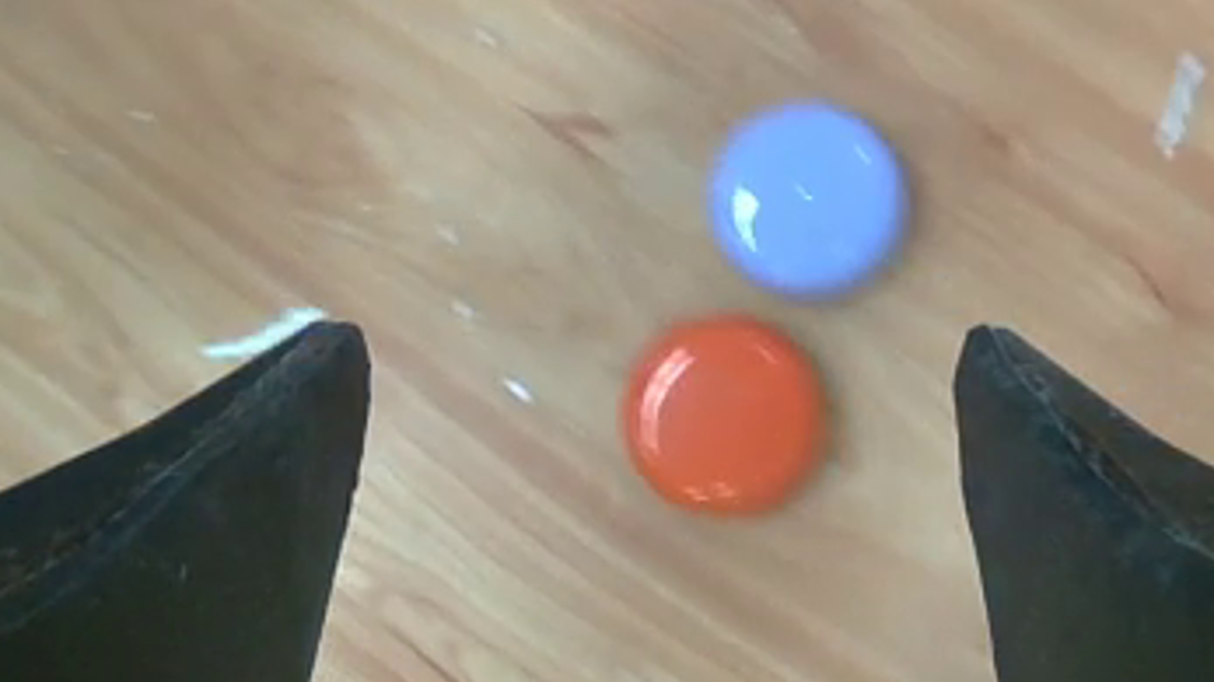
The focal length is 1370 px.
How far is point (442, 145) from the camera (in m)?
0.370
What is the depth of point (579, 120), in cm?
36.8
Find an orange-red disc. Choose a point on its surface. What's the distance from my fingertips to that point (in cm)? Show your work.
Where the fingertips would meet: at (658, 366), depth: about 14.9 cm
Orange-red disc: at (722, 414), depth: about 33.0 cm
Forward = object depth - fingertip depth = 33.0 - 14.9 = 18.1 cm
Right of the fingertips: about 0.8 cm
Down from the fingertips: about 3.5 cm
Total distance = sqrt(forward^2 + right^2 + down^2) = sqrt(18.1^2 + 0.8^2 + 3.5^2) = 18.5 cm
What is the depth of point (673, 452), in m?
0.330
